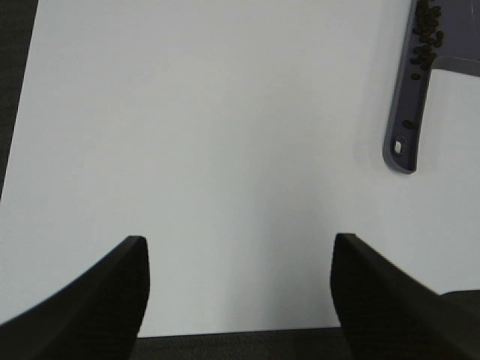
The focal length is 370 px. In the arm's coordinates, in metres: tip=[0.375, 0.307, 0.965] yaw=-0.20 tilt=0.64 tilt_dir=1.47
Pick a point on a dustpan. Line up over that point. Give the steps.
Dustpan: pixel (409, 127)
Where the gripper would land: (251, 266)
Offset right in the image ≈ 0.162 m
Offset up in the image ≈ 0.139 m
Image right, in the arm's axes = (cos(yaw), sin(yaw)) = (cos(-0.20), sin(-0.20)) = (0.980, -0.199)
Image up, in the arm's axes = (-sin(yaw), cos(yaw)) = (0.199, 0.980)
Move = offset right × image right + offset up × image up = 0.162 × (0.980, -0.199) + 0.139 × (0.199, 0.980) = (0.186, 0.104) m
New position = tip + move = (0.375, 0.307) + (0.186, 0.104) = (0.561, 0.411) m
Length of the move = √(0.186² + 0.104²) = 0.213 m
Lined up already (within 0.02 m)? 0.213 ≥ 0.02, so no
